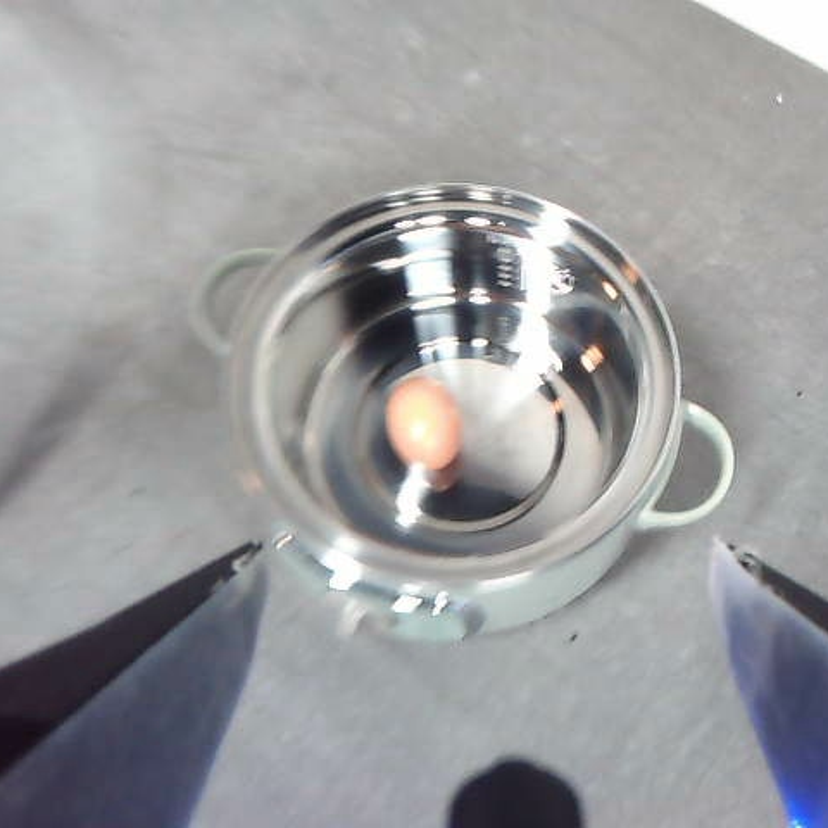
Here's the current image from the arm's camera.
The TCP must translate sideways to align with the egg near (x=425, y=423), by 4cm left.
Moving straight along its axis, the tool tip reaches the level of the egg near (x=425, y=423) after 29cm.
